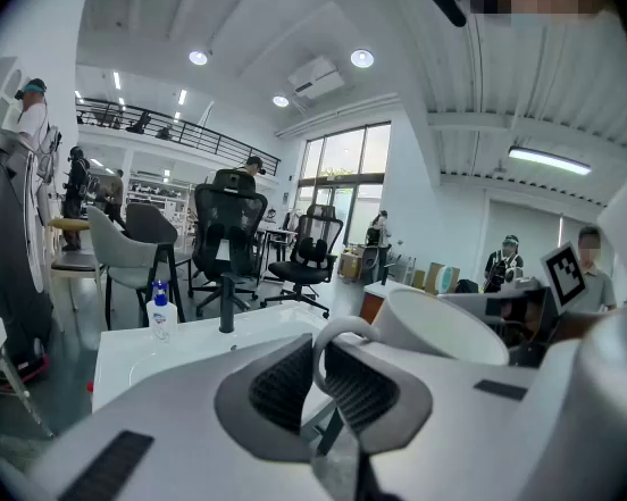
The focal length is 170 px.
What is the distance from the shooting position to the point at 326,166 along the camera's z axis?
5473 millimetres

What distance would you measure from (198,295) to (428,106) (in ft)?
11.051

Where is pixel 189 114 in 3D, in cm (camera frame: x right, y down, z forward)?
(-407.3, -446.1, 398.7)

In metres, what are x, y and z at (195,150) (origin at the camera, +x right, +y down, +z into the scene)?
(-3.765, -3.202, 4.413)

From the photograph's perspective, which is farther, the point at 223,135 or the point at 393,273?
the point at 223,135

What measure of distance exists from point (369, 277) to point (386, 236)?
89.4 cm

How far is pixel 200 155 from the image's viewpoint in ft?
14.969

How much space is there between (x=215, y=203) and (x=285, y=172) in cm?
594.2

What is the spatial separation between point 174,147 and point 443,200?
7430 millimetres

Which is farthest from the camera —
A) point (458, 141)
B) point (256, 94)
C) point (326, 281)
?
point (256, 94)

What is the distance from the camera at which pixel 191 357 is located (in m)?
0.321

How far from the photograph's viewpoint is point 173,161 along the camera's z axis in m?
4.152

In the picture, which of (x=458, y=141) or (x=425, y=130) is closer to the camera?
(x=425, y=130)

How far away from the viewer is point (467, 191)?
9.167 feet

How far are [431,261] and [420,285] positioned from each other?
0.555m

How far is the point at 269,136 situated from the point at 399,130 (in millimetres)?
4904

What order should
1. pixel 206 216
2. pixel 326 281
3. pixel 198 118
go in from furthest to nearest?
pixel 198 118, pixel 326 281, pixel 206 216

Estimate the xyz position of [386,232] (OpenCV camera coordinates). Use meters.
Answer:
(1.462, -0.363, 3.262)

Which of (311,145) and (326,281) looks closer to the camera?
(326,281)

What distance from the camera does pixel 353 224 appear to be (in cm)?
479.8

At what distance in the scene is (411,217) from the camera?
11.667ft

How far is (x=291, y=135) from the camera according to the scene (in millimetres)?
6269

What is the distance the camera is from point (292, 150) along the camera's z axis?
20.521 ft
